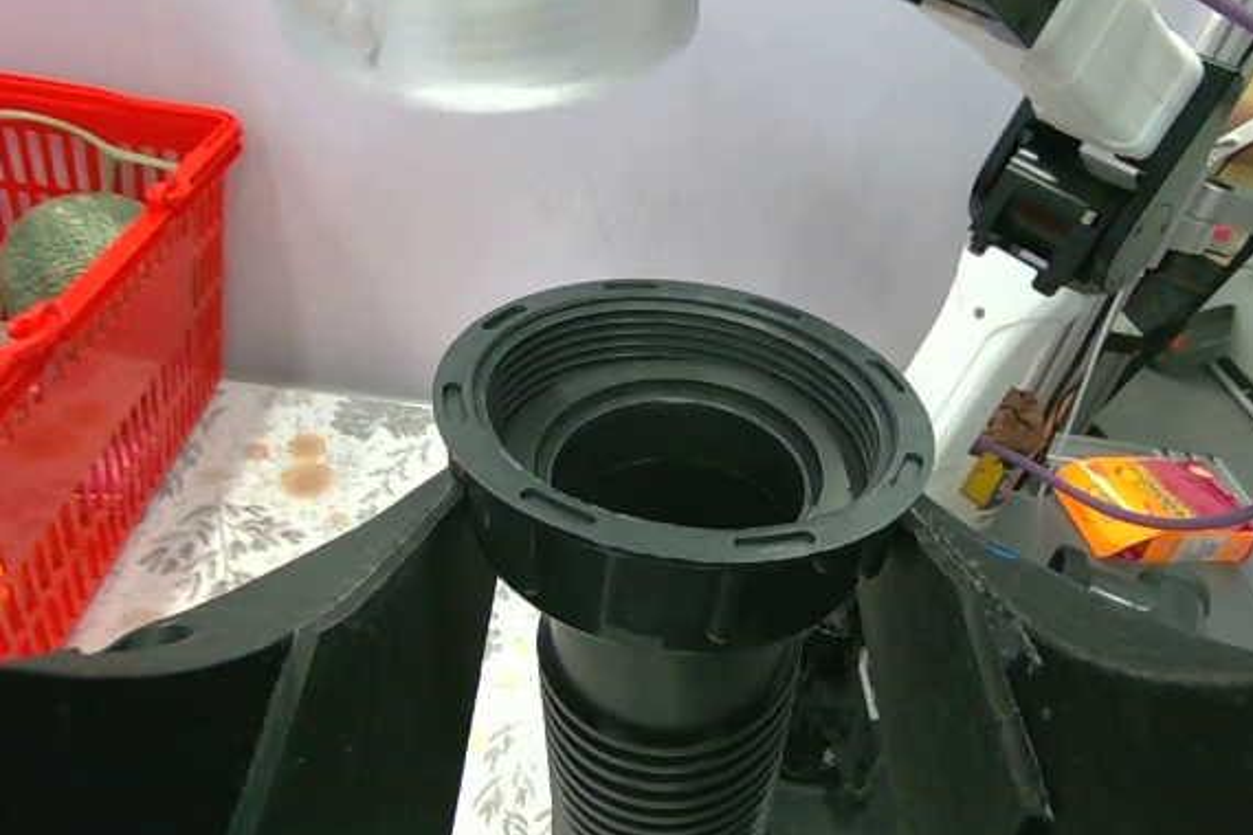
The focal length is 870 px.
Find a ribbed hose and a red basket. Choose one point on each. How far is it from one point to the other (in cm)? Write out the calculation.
Ribbed hose: pixel (656, 809), depth ≈ 13.2 cm
Red basket: pixel (111, 370), depth ≈ 51.8 cm
Offset in the image plane ≈ 35.1 cm
Depth offset = 51.8 - 13.2 = 38.6 cm
Total distance = sqrt(offset in the image plane^2 + depth offset^2) = sqrt(35.1^2 + 38.6^2) = 52.2 cm
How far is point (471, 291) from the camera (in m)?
0.771
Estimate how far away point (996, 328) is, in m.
0.481
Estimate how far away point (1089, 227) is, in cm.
45.0
